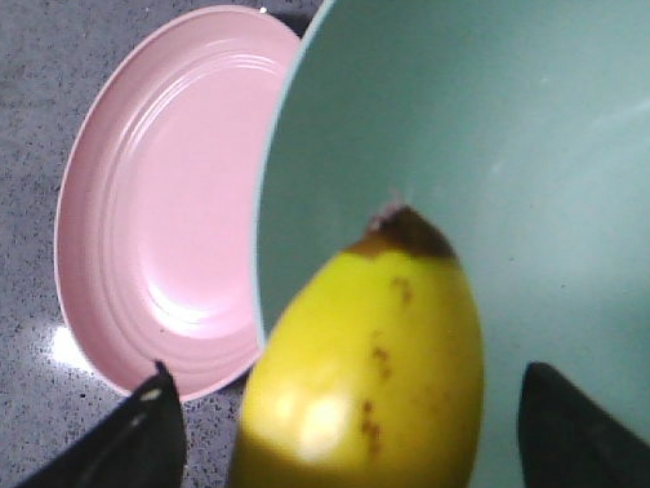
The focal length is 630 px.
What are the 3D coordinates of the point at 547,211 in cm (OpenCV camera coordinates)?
(7.8, -1.2, 22.0)

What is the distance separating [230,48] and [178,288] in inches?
5.10

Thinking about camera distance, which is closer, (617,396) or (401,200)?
(617,396)

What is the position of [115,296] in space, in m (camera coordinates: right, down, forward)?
(-0.118, 0.029, 0.360)

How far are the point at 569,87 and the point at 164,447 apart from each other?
178mm

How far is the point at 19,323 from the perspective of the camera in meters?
0.426

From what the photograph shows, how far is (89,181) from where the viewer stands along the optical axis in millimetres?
383

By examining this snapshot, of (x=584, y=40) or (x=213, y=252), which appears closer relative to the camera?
(x=584, y=40)

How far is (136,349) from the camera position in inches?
13.22

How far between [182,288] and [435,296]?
0.833ft

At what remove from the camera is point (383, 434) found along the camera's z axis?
92mm

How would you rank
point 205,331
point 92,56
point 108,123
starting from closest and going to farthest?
point 205,331 → point 108,123 → point 92,56

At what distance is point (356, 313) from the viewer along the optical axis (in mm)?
97

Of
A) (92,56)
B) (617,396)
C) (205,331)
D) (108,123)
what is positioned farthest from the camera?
(92,56)

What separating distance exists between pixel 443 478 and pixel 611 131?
159 millimetres

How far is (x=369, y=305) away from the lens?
0.098 metres

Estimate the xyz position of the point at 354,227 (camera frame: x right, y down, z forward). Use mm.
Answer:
(10, -6, 217)

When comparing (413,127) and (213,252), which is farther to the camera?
(213,252)

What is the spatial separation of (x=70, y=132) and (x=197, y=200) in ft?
0.497

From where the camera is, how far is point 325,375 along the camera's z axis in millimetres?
95

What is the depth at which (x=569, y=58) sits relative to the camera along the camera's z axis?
0.208m

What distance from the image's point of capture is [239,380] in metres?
0.301

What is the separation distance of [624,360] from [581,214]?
1.97 inches
